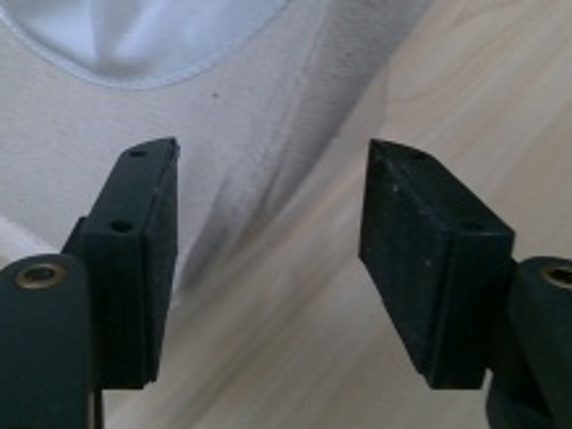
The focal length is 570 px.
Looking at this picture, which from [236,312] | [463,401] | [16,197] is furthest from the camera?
[236,312]

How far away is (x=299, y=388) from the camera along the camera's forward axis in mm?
209

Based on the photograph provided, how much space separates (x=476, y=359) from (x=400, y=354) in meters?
0.128

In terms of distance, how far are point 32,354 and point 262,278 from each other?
17.6cm

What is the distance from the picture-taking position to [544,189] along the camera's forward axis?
9.67 inches

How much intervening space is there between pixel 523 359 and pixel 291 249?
164 mm

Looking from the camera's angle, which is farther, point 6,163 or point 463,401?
point 463,401

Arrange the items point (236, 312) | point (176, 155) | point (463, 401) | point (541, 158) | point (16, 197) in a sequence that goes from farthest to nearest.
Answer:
point (541, 158) > point (236, 312) > point (463, 401) > point (16, 197) > point (176, 155)

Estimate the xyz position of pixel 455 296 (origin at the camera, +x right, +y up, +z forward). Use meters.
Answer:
(0.024, -0.012, 0.084)

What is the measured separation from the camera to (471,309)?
0.085 metres

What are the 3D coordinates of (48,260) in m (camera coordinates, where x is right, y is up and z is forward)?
(-0.033, -0.006, 0.075)

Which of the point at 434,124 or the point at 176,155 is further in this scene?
the point at 434,124

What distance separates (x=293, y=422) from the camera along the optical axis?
0.203 metres

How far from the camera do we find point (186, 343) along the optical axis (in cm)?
22.0

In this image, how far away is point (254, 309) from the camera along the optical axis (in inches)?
8.92

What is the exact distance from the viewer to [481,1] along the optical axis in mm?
317

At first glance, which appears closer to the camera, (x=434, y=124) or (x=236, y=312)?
(x=236, y=312)

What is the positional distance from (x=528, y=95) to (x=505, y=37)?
0.042 meters

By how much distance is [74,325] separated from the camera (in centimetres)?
6.4

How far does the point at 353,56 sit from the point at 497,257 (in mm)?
39

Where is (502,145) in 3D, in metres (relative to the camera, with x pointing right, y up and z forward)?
(0.096, 0.031, 0.261)

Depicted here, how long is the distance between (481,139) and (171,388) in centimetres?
17.1

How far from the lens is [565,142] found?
258 mm
